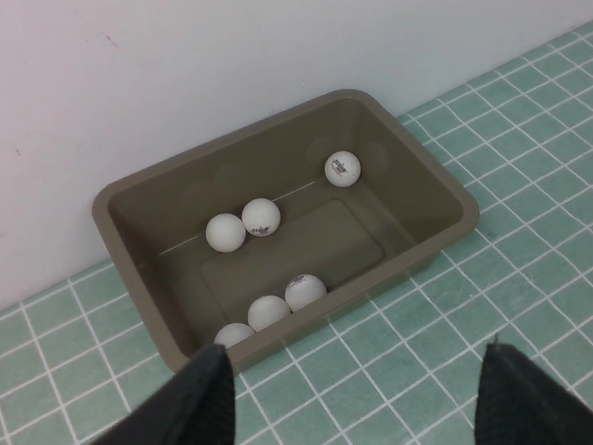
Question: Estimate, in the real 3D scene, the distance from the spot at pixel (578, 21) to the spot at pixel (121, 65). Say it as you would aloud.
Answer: sixty-five centimetres

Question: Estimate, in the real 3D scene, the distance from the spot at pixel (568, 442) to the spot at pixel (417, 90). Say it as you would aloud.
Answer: seventy-two centimetres

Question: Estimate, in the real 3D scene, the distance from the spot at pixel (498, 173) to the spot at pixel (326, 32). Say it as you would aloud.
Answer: twenty-six centimetres

